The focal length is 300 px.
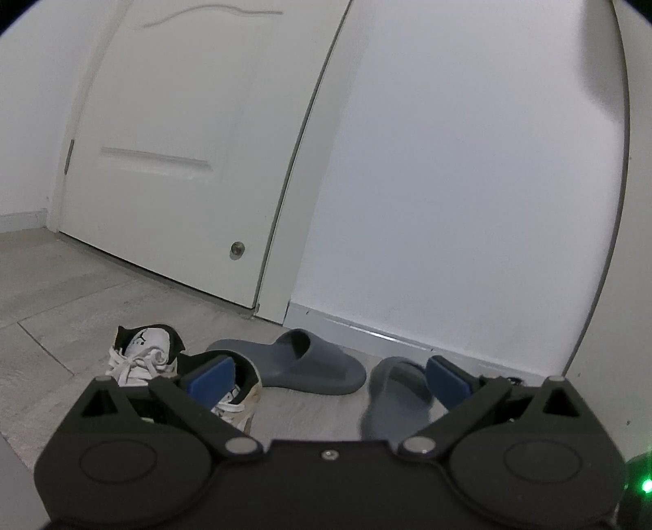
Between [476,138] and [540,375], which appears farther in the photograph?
[540,375]

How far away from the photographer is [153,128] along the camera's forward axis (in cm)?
57.1

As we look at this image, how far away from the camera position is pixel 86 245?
2.156 feet

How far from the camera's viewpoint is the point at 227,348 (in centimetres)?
43.8

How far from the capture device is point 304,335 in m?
0.470

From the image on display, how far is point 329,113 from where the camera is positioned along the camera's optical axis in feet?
1.789

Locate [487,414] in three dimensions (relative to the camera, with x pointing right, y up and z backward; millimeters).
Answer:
(42, -36, -70)

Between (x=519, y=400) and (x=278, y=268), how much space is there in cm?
57.4

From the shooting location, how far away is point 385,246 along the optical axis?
1.973ft

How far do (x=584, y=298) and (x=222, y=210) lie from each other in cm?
88.3

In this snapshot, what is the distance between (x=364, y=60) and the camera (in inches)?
20.45

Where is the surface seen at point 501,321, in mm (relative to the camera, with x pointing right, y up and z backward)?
(374, -89, -608)

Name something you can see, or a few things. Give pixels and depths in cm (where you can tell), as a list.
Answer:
- floor (61, 285)
- white sneaker (143, 351): 25.6 cm
- door (183, 143): 57.5 cm

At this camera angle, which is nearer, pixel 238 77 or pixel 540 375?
pixel 238 77

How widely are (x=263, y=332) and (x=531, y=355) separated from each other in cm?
62.7

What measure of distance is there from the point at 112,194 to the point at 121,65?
398mm

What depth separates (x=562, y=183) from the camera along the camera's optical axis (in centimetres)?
52.8

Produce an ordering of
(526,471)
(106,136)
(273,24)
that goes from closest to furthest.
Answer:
(526,471), (273,24), (106,136)
